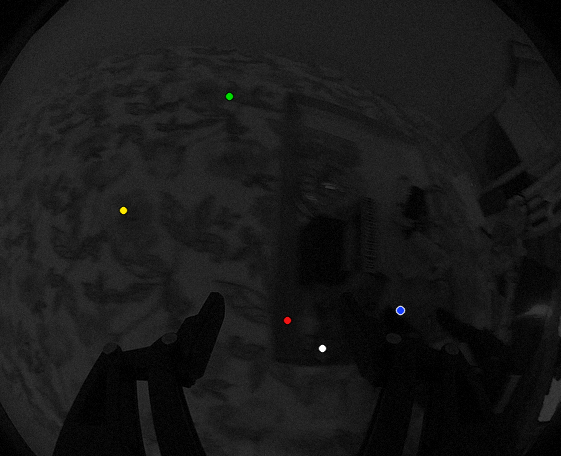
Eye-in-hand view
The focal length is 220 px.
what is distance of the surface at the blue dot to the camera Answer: Roughly 0.179 m.
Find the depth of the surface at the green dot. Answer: Roughly 0.243 m.
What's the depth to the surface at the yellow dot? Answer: Roughly 0.168 m.
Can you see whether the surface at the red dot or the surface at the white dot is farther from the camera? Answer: The surface at the red dot.
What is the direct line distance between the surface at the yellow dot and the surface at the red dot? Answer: Roughly 0.185 m.
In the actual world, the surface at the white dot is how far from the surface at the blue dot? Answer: Roughly 0.093 m.
